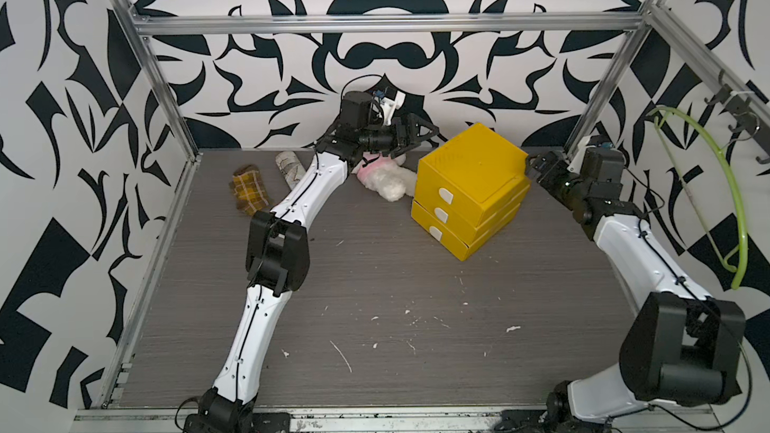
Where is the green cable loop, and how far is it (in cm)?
(740, 268), 67.5 cm
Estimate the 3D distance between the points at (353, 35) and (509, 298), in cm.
73.4
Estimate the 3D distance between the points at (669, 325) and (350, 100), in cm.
60.1
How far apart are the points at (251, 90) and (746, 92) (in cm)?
107.1
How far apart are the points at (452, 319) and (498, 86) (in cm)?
64.0
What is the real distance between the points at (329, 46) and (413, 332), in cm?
71.6
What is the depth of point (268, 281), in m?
0.662
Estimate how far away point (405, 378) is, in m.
0.824
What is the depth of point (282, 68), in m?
1.057
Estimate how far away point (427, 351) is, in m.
0.859
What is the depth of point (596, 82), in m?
1.096
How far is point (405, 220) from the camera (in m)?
1.067
